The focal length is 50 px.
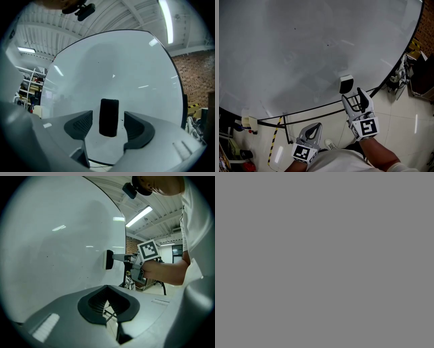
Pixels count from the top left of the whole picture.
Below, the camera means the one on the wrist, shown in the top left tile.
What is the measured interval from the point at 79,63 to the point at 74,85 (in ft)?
0.455

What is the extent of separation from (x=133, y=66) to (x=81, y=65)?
0.880ft

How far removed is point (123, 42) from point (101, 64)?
21.3 cm

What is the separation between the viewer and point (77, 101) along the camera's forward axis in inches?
7.75

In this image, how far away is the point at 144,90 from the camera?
6.30 inches

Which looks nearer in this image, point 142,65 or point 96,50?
point 142,65

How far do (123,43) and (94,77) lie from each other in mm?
280

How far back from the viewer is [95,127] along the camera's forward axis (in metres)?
0.153

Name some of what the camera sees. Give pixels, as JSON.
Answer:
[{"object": "brick wall", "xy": [195, 80]}]

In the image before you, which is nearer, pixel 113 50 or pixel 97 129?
pixel 97 129

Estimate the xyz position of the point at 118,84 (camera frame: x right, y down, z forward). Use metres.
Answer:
(0.039, -0.006, 0.186)

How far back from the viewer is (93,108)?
0.176 metres

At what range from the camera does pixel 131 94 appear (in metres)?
0.165

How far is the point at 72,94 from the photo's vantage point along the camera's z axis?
212 millimetres

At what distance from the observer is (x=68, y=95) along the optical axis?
0.705ft

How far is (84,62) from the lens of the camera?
0.843ft

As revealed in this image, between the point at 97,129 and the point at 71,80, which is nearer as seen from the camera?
the point at 97,129

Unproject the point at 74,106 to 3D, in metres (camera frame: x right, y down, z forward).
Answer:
(-0.147, 0.090, 0.192)
